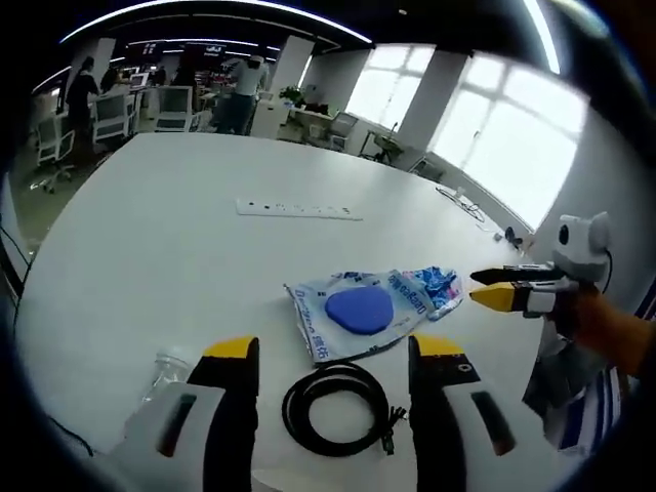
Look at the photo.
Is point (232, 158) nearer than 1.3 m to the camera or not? yep
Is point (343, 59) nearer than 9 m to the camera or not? yep
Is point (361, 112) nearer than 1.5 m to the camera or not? nope
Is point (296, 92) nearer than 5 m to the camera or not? yep
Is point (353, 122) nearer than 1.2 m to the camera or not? nope
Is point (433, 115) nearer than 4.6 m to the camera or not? yep
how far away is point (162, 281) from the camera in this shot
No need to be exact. 0.2 m
